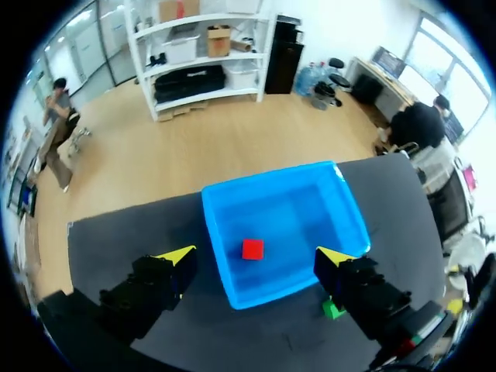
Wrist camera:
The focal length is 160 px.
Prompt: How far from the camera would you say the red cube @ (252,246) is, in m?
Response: 0.225 m.

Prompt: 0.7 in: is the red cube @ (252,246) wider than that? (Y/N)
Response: Y.

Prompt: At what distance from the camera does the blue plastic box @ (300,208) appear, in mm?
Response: Looks like 292 mm.

